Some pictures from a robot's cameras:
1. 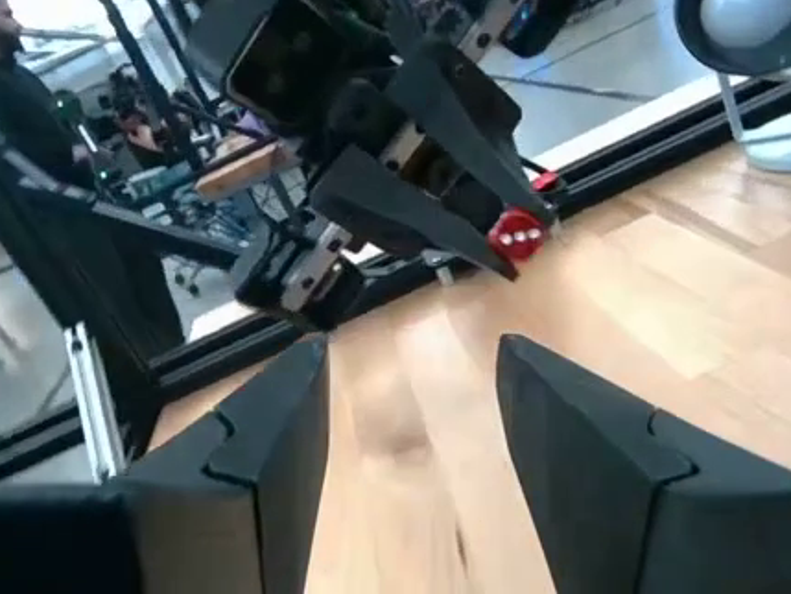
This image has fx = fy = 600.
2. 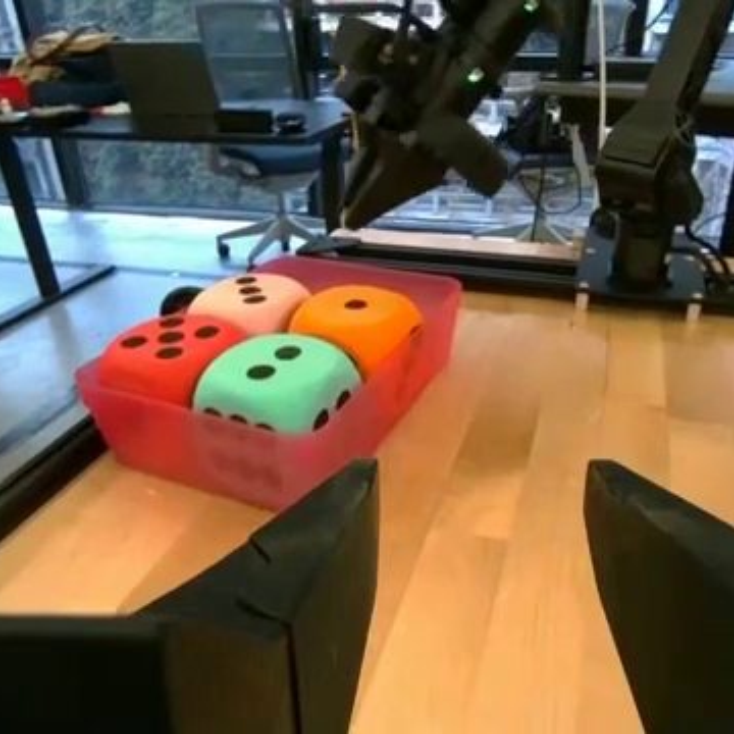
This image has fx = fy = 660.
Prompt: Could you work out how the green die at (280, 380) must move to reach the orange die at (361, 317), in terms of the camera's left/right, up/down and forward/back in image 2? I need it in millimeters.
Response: right: 41 mm, then up: 44 mm, then forward: 84 mm

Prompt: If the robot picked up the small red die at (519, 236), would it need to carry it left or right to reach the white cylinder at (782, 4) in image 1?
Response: right

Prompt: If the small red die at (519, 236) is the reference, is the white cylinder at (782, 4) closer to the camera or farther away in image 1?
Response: farther

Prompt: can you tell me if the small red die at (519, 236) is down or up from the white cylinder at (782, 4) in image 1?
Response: down

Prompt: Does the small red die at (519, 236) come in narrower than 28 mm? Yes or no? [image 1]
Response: yes

